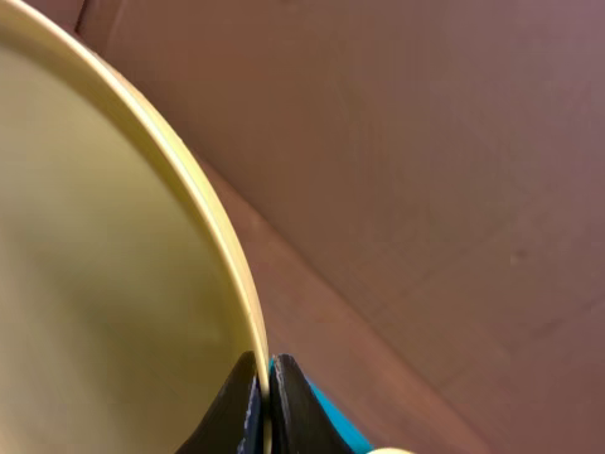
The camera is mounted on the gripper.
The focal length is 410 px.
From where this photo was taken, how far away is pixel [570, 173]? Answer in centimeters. The camera is 49.6 centimeters from pixel [570, 173].
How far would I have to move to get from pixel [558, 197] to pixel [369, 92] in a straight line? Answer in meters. roughly 0.258 meters
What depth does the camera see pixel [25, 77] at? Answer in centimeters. Pixel [25, 77] sits about 9.1 centimeters away.
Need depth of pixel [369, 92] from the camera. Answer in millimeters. Estimated at 541 millimeters.
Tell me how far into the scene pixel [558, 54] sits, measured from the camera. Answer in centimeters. Estimated at 45.6 centimeters.
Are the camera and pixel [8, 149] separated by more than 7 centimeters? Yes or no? yes
